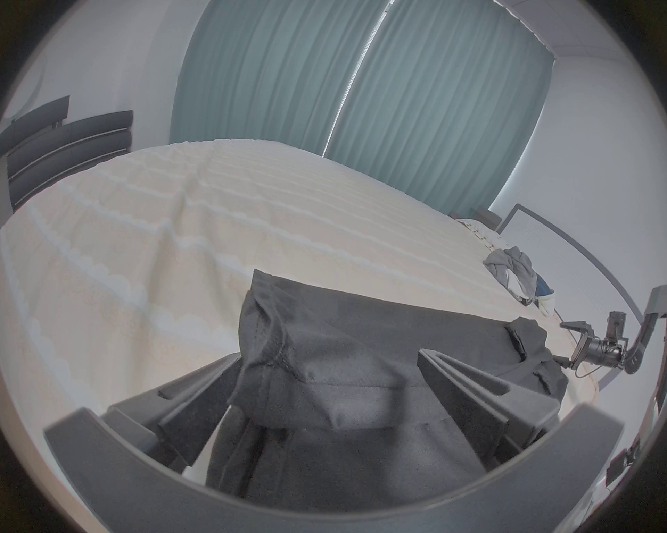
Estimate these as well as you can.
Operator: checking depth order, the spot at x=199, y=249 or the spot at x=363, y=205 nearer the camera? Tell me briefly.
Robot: The spot at x=199, y=249, I think.
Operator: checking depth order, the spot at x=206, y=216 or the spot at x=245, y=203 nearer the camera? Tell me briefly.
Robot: The spot at x=206, y=216, I think.
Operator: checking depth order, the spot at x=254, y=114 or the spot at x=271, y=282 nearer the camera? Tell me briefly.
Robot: The spot at x=271, y=282, I think.
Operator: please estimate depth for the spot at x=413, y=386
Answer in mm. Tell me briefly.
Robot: Estimated at 118 millimeters.
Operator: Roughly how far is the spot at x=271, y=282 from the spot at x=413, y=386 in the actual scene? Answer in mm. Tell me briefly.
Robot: Best guess: 145 millimeters.
